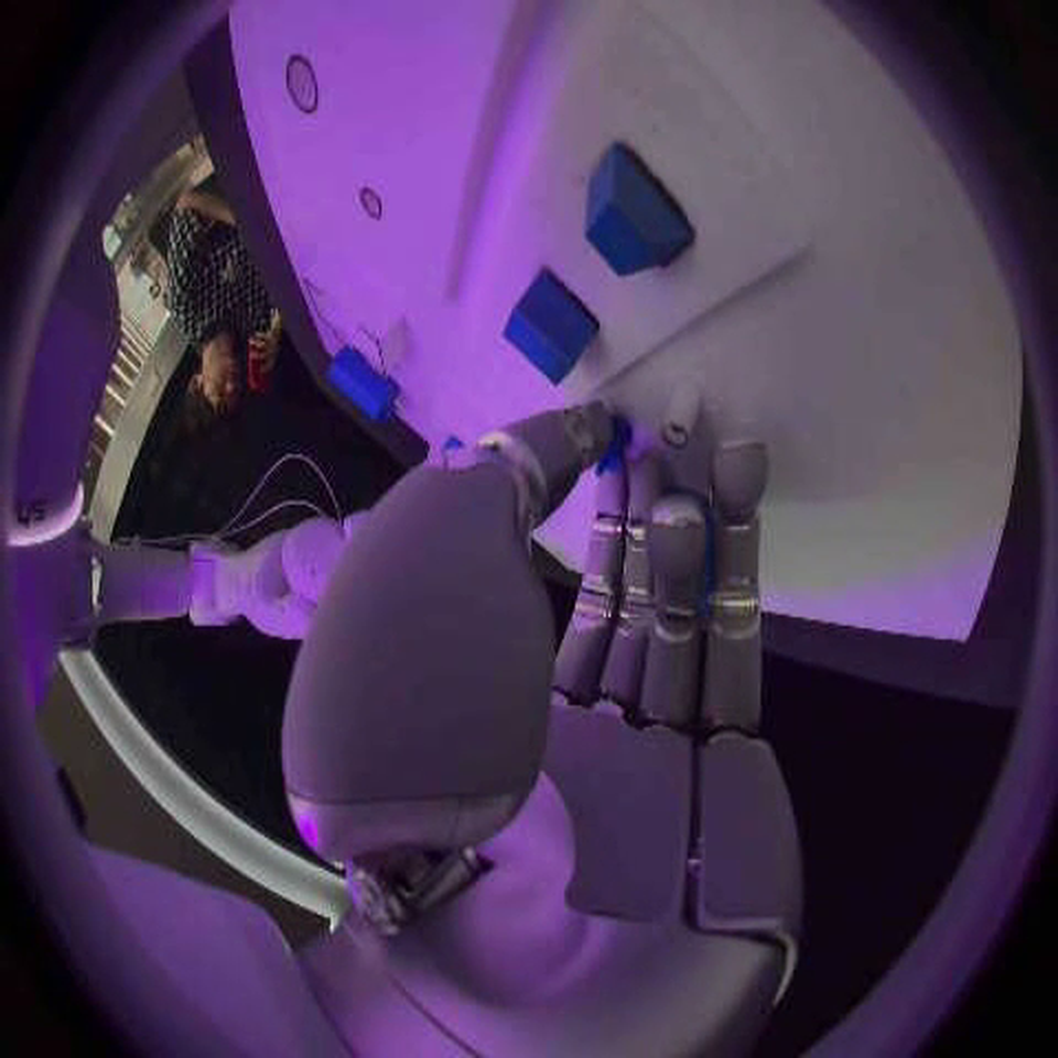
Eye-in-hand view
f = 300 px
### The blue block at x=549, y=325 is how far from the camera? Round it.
Around 8 centimeters.

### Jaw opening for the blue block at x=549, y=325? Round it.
About 2 centimeters.

